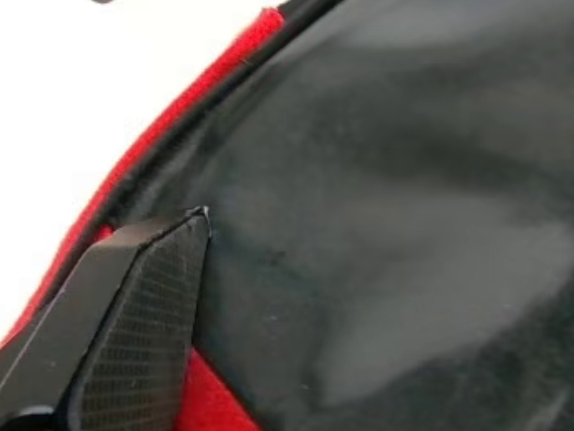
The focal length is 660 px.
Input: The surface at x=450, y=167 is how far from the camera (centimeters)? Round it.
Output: Around 11cm.
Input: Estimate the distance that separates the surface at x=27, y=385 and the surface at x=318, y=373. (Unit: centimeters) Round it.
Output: Around 4cm.
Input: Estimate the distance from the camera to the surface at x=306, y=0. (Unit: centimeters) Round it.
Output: Around 12cm.
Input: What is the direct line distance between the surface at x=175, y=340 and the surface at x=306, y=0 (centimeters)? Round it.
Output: Around 7cm.
